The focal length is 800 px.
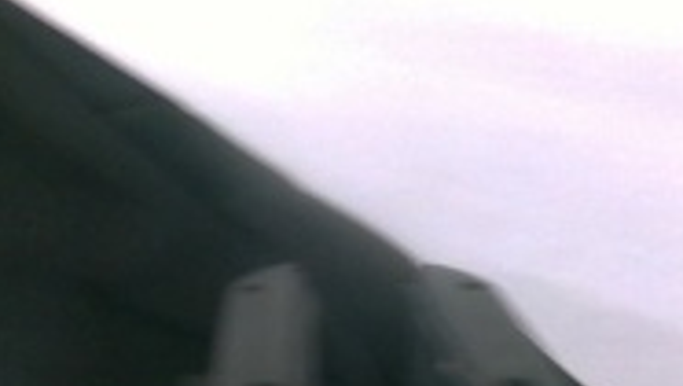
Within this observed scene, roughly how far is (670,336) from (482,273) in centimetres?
2.8

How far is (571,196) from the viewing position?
13.1 centimetres

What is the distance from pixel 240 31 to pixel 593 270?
0.07 m

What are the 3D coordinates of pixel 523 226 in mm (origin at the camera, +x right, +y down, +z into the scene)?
(28, 6, 128)

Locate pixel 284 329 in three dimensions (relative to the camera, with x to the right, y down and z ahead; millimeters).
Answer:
(-6, 15, 88)

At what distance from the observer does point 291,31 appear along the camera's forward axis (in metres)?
0.15

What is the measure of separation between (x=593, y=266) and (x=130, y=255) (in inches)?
2.92

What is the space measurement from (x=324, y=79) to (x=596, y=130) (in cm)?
4.7

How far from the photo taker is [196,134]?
0.442 feet

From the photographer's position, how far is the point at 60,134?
0.473 feet

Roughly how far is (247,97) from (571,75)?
0.06 meters

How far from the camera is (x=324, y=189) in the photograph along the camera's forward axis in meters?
0.13

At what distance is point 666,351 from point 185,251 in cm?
7.5

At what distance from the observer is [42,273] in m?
0.13

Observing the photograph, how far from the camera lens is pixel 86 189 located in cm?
13.9

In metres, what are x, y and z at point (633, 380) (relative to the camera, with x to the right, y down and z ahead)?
(0.042, 0.027, 0.115)

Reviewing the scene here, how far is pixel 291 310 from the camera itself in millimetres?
93

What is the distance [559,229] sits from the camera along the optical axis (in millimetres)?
128
